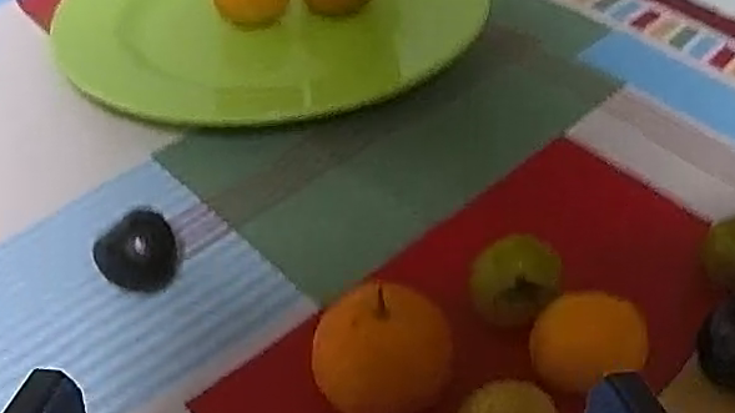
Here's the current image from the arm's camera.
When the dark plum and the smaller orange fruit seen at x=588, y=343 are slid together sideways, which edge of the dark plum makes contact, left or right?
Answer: right
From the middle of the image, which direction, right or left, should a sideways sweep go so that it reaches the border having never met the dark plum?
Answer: right
